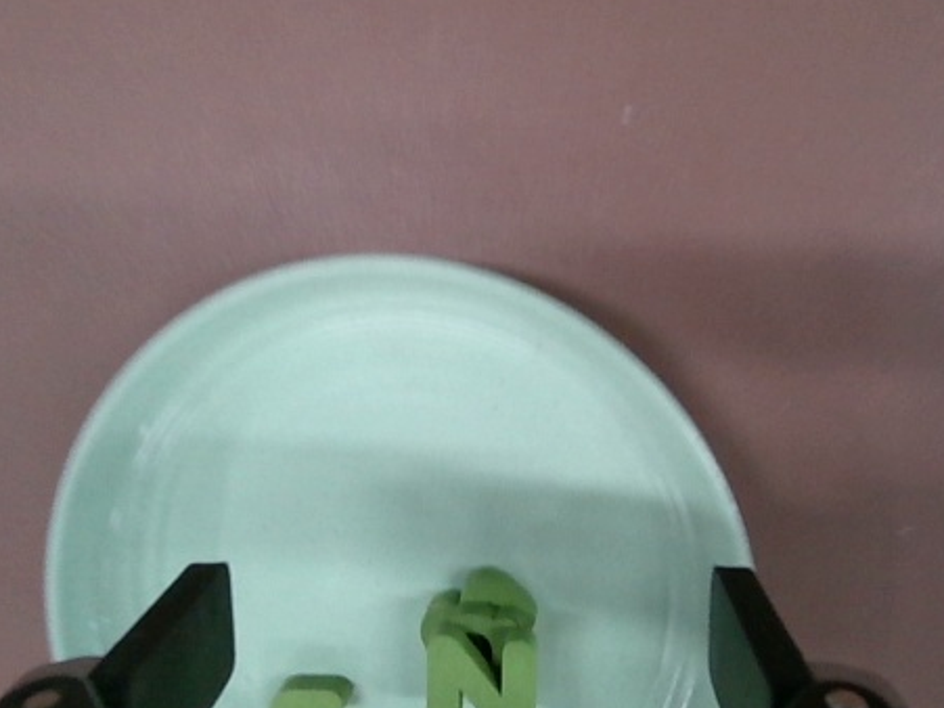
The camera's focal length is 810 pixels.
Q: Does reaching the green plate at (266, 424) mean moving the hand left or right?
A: left
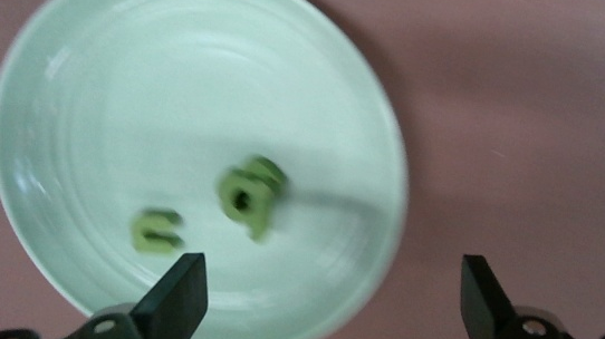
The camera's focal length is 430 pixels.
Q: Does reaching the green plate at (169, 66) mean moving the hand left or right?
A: left
